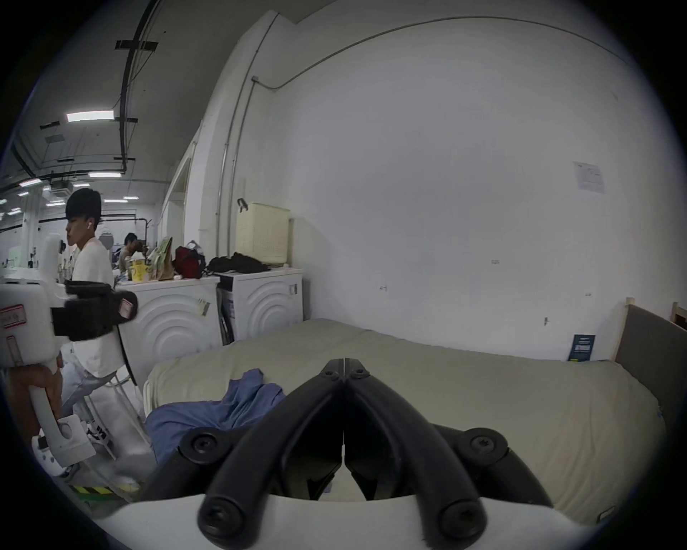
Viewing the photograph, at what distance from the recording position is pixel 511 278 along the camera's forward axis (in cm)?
79.5

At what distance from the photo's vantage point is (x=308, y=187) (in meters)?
1.55

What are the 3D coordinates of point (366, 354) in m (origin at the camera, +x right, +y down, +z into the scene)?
(0.105, 0.365, 0.889)

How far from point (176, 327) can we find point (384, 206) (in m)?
1.33

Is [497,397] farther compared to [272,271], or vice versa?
[272,271]

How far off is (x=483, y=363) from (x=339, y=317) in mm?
988

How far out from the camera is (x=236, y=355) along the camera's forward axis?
79.0cm

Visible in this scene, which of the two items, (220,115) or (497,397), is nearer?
(497,397)

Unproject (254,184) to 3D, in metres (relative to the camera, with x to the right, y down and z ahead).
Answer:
(-0.967, -0.983, 1.939)

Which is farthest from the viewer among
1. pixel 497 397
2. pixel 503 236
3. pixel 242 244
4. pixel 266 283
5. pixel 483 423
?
pixel 242 244

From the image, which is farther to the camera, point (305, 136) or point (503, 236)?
point (305, 136)

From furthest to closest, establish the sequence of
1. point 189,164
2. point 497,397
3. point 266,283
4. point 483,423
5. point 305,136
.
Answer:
point 189,164 > point 305,136 > point 266,283 > point 497,397 > point 483,423

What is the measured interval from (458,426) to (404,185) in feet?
3.88

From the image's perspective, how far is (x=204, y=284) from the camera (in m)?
0.88

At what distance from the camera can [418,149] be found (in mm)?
1020

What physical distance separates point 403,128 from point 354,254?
2.988 ft

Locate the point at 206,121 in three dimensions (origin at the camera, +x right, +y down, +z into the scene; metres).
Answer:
(-1.695, -1.900, 1.652)

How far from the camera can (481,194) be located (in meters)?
0.85

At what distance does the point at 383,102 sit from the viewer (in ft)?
3.60

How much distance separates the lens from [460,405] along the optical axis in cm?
48.4

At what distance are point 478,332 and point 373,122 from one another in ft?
4.92

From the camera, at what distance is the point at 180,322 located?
2.518 feet

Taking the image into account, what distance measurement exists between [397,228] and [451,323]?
629 mm
